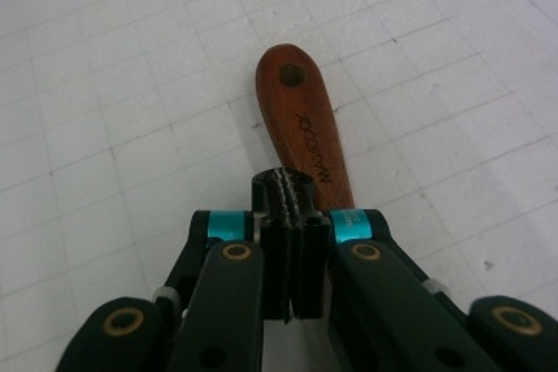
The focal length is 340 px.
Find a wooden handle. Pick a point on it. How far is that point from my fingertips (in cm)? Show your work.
Where the fingertips would meet: at (271, 205), depth ~ 11.2 cm
Wooden handle: at (292, 92), depth ~ 11.4 cm
Ahead = object depth - fingertip depth = 11.4 - 11.2 = 0.2 cm
Right of the fingertips ~ 0.7 cm
Down from the fingertips ~ -3.8 cm
Straight-line distance = sqrt(ahead**2 + right**2 + down**2) = sqrt(0.2**2 + 0.7**2 + (-3.8)**2) = 3.9 cm
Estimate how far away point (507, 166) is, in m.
0.110
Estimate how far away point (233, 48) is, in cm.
13.9
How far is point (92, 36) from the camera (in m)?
0.150
